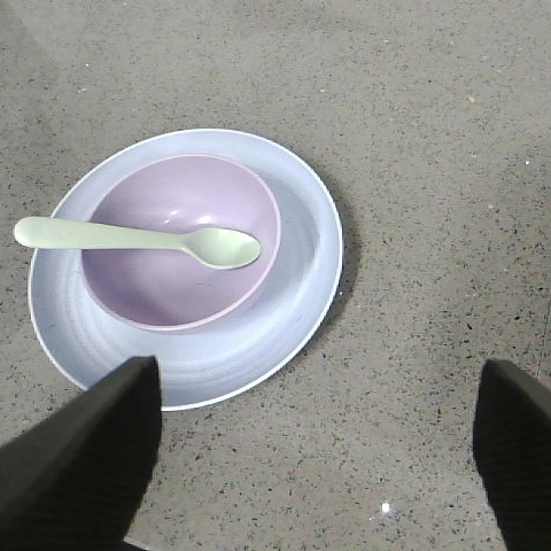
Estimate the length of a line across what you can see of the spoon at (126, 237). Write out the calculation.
Actual size ~ 15.4 cm
Opposite edges: (17, 224), (259, 253)
Size in pixels = sqrt((259 - 17)**2 + (253 - 224)**2) = 244 px
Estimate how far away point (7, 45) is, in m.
0.568
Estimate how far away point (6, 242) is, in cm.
44.9
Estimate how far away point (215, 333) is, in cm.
39.0
